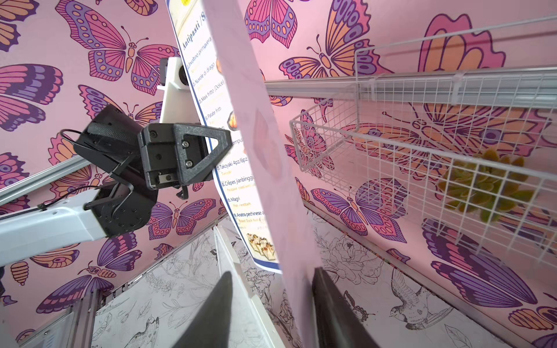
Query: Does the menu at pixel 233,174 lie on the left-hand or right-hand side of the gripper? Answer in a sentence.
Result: Relative to my fingers, the menu at pixel 233,174 is on my left.
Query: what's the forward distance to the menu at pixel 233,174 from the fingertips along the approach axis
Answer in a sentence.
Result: Moving straight along its axis, the tool tip reaches the level of the menu at pixel 233,174 after 12.2 cm.
